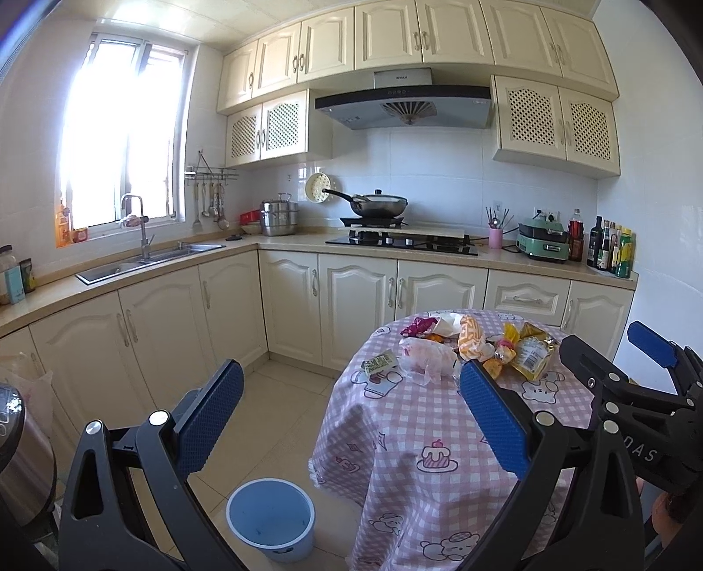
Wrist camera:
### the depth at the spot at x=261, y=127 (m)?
Its depth is about 1.55 meters.

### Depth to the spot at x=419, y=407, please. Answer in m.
Looks like 0.36 meters.

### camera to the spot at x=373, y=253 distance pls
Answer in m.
The spot at x=373, y=253 sits about 1.21 meters away.

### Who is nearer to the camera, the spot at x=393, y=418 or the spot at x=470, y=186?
The spot at x=393, y=418 is closer to the camera.

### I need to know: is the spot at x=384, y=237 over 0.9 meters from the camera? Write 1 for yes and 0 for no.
1

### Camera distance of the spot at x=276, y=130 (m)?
Roughly 1.52 meters.

